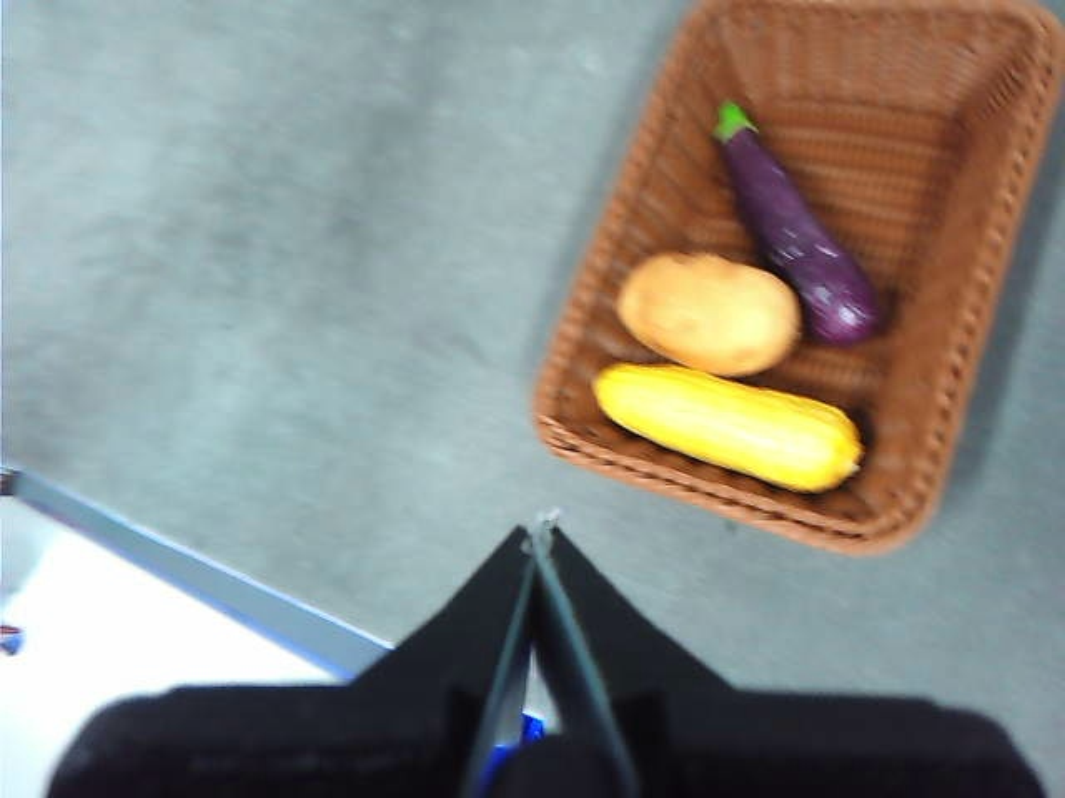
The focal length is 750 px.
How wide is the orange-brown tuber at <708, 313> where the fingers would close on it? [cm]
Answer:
5.7 centimeters
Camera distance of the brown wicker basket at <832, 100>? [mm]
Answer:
444 millimeters
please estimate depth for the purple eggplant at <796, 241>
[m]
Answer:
0.381 meters
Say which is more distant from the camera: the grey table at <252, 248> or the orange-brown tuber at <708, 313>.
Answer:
the grey table
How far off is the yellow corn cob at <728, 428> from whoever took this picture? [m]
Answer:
0.364 meters
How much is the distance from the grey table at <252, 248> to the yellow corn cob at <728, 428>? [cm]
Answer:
39.0 centimeters
